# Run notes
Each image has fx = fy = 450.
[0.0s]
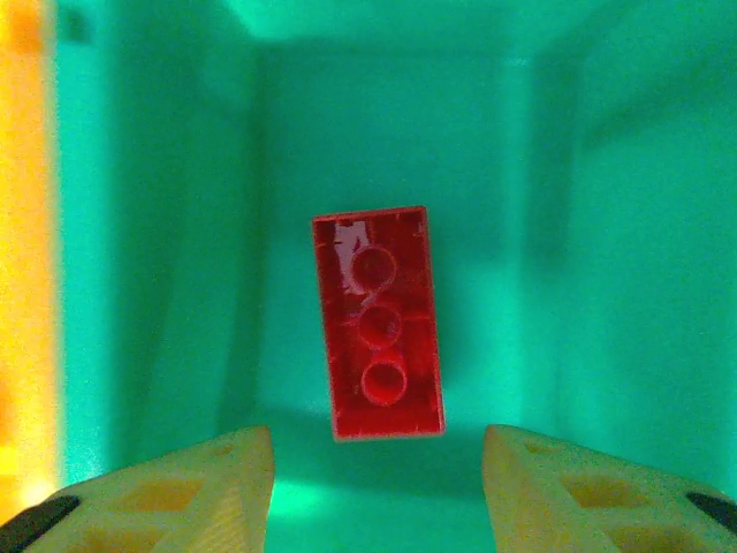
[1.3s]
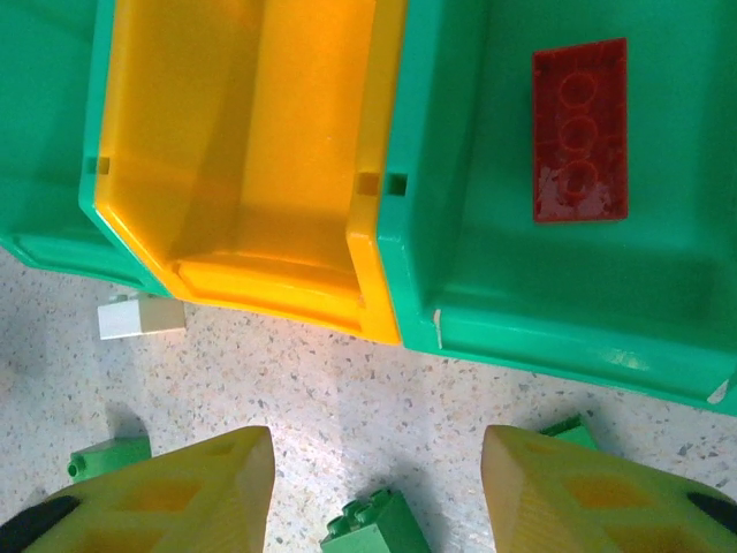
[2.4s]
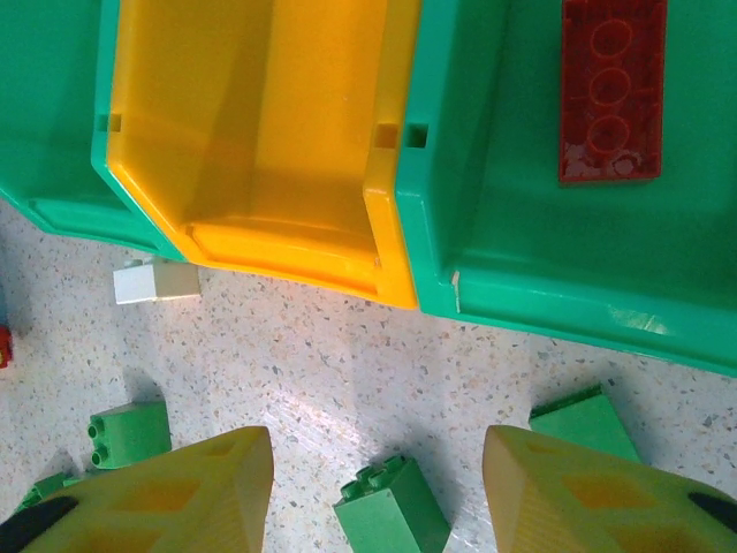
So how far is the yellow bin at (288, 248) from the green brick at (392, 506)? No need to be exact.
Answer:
116 mm
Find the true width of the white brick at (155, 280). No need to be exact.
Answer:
22 mm
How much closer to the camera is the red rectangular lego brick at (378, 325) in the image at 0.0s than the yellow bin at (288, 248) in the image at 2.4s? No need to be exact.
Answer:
59 mm
